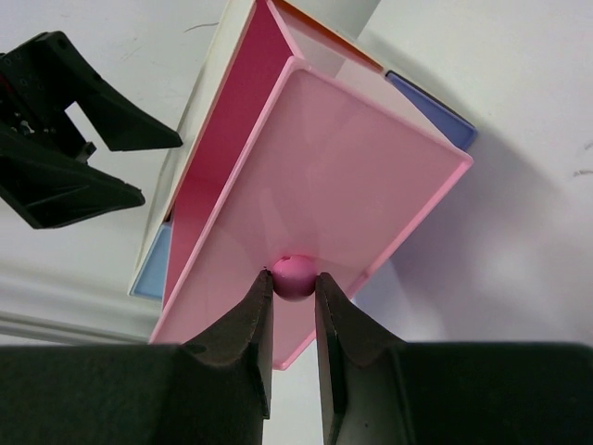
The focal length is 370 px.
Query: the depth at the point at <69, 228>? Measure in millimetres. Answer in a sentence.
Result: Measured from the camera, the point at <69, 228> is 693 millimetres away.
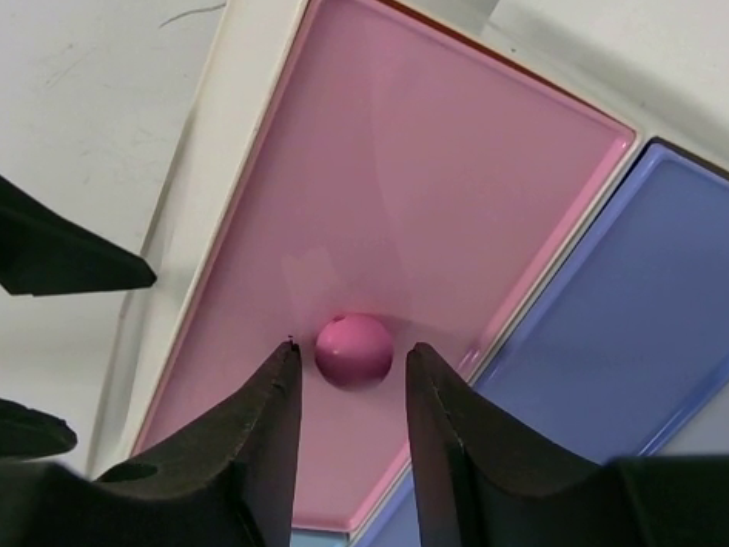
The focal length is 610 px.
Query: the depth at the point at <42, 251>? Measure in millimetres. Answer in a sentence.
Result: Measured from the camera, the point at <42, 251> is 238 millimetres away.
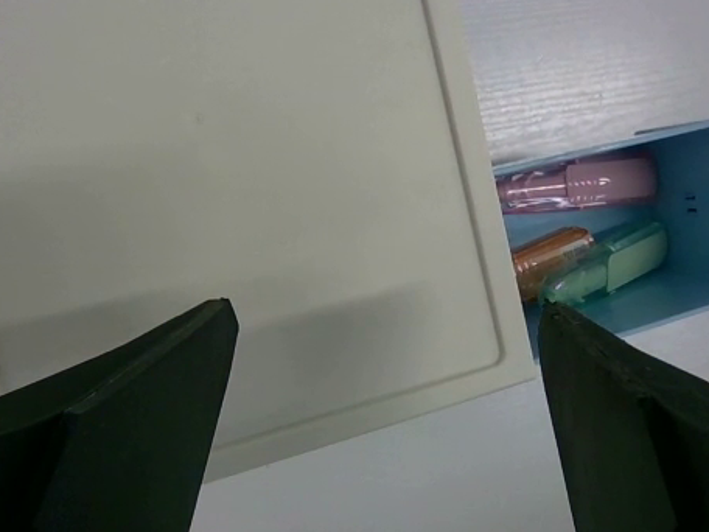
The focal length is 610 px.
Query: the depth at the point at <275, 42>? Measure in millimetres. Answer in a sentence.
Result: Measured from the camera, the point at <275, 42> is 192 millimetres away.
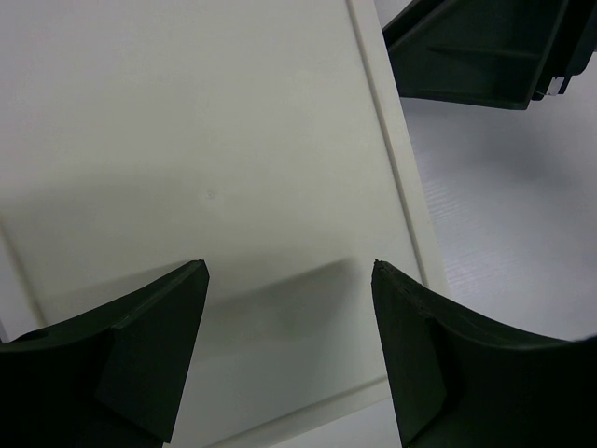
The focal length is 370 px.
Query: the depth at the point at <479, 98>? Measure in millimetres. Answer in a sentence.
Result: Measured from the camera, the point at <479, 98> is 178 millimetres away.
